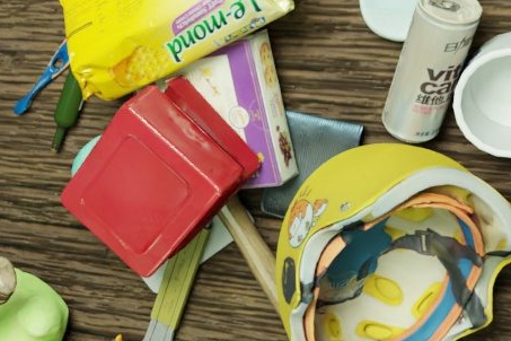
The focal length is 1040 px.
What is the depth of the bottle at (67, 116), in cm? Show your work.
Edge pixels: (77, 80), (55, 151)
Actual size: about 7.8 cm
Apparent size = sqrt((77 - 55)^2 + (151 - 80)^2) = 74 px
Depth = focal length * actual size / apparent size = 1040 * 7.8 / 74 = 109.6 cm
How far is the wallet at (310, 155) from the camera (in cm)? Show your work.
Edge pixels: (314, 115), (282, 218)
Actual size: about 10.5 cm
Apparent size = sqrt((314 - 282)^2 + (218 - 115)^2) = 108 px
Depth = focal length * actual size / apparent size = 1040 * 10.5 / 108 = 101.1 cm
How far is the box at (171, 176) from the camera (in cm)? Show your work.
Edge pixels: (216, 112), (96, 236)
Actual size: about 16.4 cm
Apparent size = sqrt((216 - 96)^2 + (236 - 112)^2) = 173 px
Depth = focal length * actual size / apparent size = 1040 * 16.4 / 173 = 98.6 cm
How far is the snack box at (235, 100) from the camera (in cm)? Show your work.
Edge pixels: (217, 50), (281, 184)
Actual size: about 14.4 cm
Apparent size = sqrt((281 - 217)^2 + (184 - 50)^2) = 148 px
Depth = focal length * actual size / apparent size = 1040 * 14.4 / 148 = 101.2 cm
